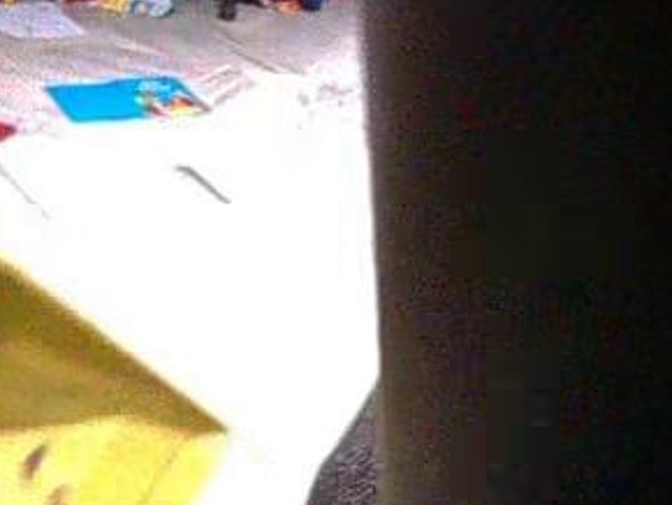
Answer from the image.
Input: If I'm looking through this camera, how far away is the point at (619, 369), in cm? Answer in a sentence.
Output: In this image, the depth of the point at (619, 369) is roughly 6.2 cm.
Input: Compute the depth of the point at (506, 339) in camera coordinates. Measure in cm. Answer in a sentence.
Output: The scene depth at the point at (506, 339) is 6.7 cm.
Input: i need the depth for the point at (524, 35)
Measure in cm. Answer in a sentence.
Output: The point at (524, 35) is at a depth of 5.9 cm.
